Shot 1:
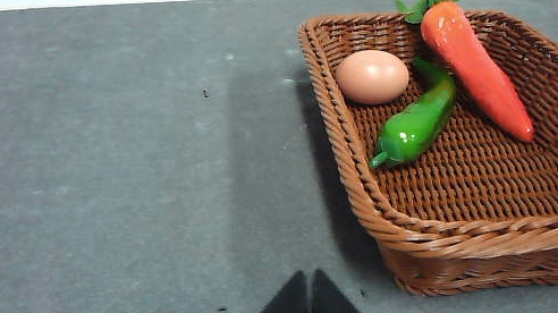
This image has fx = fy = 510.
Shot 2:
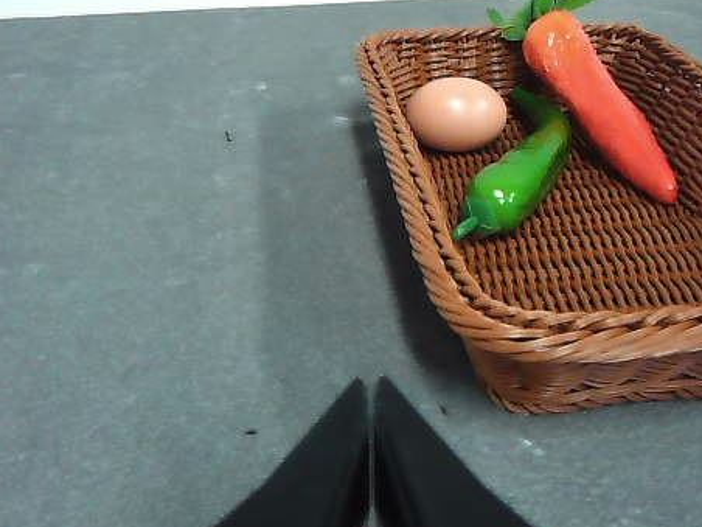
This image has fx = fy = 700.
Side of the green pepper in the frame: right.
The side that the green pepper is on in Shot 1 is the right.
